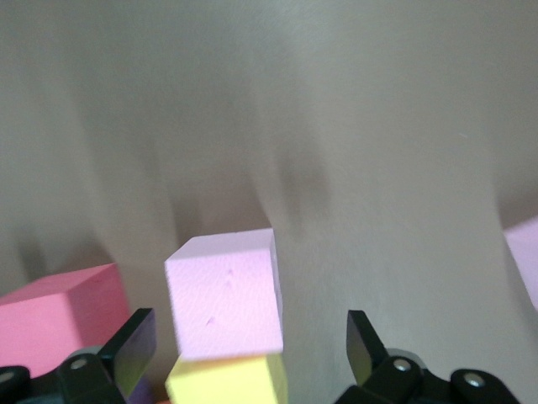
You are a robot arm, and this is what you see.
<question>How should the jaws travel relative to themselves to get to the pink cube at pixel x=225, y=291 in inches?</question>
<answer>0.5 to the left / 0.7 up / 0.1 forward</answer>
